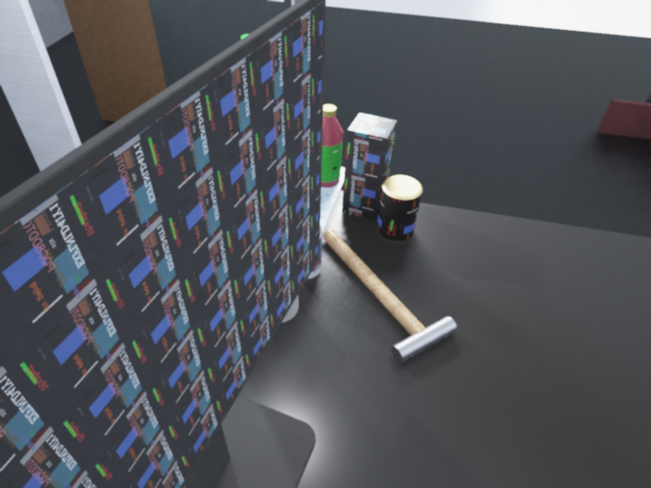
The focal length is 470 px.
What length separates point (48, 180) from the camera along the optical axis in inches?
8.45

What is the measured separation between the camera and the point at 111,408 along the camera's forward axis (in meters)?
0.308

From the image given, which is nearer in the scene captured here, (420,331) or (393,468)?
(393,468)

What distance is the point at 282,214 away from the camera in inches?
19.73

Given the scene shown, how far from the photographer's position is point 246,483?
0.575 meters

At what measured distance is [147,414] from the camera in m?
0.354

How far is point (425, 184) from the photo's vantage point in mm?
2618

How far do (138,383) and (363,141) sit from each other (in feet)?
2.050

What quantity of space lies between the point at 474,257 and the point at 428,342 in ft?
0.801

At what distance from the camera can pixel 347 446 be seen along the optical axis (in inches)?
24.46

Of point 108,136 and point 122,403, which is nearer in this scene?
point 108,136

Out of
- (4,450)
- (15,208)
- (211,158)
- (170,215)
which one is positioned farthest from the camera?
(211,158)

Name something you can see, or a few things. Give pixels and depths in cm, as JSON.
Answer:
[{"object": "bottle", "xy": [331, 148], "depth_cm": 97.0}, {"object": "box", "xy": [367, 163], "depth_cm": 87.9}, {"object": "hammer", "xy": [393, 305], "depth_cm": 76.9}, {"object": "can", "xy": [399, 207], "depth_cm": 85.6}]

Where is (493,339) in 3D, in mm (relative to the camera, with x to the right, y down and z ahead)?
(269, 153, 754)

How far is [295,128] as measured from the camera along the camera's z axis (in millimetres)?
470

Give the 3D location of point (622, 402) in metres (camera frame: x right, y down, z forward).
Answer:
(0.429, 0.228, 0.679)

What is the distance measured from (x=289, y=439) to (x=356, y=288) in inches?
11.53

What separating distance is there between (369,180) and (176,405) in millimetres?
606
